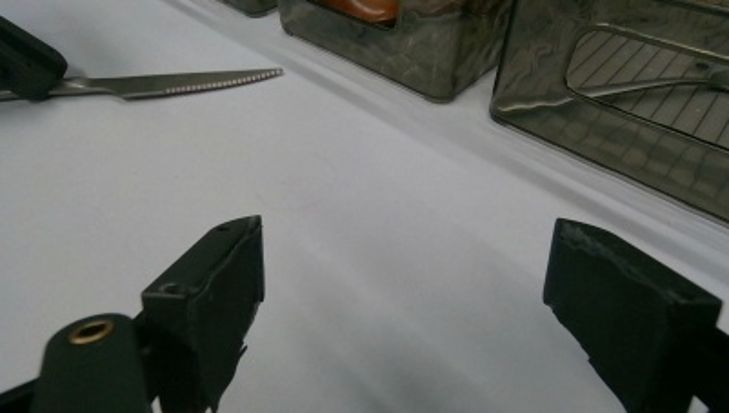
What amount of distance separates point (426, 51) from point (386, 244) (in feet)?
0.36

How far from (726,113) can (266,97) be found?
0.25m

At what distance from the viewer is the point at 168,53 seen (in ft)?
0.91

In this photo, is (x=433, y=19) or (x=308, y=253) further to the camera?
(x=433, y=19)

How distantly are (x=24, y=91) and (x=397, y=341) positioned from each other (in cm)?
26.0

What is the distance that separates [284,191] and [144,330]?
0.410 feet

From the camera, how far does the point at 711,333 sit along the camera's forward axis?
0.06 m

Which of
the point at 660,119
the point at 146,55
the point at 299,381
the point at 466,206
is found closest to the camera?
the point at 299,381

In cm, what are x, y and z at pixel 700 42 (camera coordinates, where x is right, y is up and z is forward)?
(11.6, 5.7, 13.6)

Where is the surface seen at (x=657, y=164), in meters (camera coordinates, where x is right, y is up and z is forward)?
(0.125, 0.018, 0.167)

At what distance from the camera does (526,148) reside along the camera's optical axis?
0.653 ft

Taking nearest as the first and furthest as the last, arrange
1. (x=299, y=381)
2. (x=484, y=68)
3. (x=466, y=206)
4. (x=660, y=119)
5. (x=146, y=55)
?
(x=299, y=381)
(x=466, y=206)
(x=660, y=119)
(x=484, y=68)
(x=146, y=55)

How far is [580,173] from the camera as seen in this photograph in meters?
0.18

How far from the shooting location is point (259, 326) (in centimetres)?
14.2

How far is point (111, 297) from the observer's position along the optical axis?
5.98 inches

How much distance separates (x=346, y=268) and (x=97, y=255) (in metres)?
0.11

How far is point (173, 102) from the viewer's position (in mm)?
238

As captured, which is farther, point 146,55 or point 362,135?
point 146,55

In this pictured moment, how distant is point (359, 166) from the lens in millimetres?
195

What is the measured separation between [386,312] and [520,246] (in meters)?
0.06

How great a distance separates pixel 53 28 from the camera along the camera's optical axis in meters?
0.31

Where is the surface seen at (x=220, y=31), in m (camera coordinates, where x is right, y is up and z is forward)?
(-0.108, 0.131, 0.296)
